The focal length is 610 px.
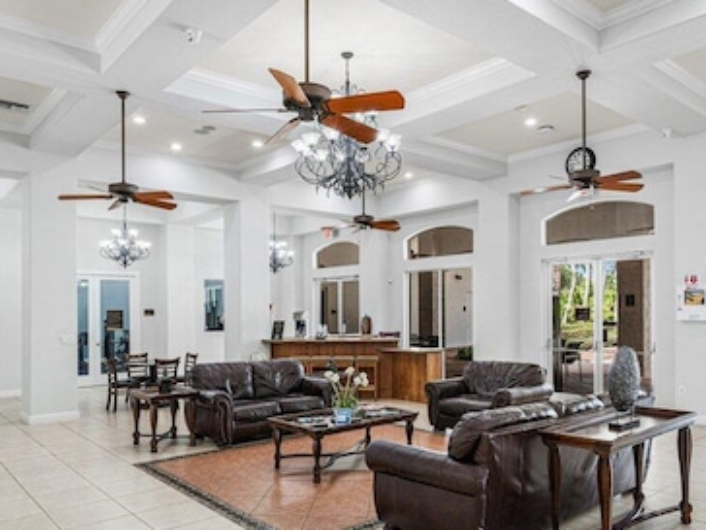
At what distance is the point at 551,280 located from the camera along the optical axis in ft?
31.2

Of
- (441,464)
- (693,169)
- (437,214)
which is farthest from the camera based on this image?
(437,214)

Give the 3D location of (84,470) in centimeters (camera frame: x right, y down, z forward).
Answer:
(-246, 190, 548)

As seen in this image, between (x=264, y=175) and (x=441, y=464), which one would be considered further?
(x=264, y=175)

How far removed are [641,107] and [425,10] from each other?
133 inches

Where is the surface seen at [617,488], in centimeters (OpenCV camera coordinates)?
(190, 160, 420)

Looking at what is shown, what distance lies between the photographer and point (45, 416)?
8014mm

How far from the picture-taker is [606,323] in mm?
8757

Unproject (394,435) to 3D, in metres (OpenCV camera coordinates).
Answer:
(0.49, 1.99, 6.89)

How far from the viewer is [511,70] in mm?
5876

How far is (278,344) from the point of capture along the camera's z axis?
975 centimetres

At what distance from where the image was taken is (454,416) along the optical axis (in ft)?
22.0

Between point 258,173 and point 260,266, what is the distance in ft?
4.96

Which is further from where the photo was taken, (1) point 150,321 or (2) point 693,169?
(1) point 150,321

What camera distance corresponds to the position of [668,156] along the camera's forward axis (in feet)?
25.6

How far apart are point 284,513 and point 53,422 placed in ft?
16.9

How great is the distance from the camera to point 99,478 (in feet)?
17.1

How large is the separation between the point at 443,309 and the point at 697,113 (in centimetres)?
577

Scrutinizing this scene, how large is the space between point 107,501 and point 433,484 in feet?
8.64

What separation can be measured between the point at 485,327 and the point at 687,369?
130 inches

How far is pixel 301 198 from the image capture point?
1084 cm

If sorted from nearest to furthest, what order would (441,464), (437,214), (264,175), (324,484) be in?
(441,464) < (324,484) < (264,175) < (437,214)
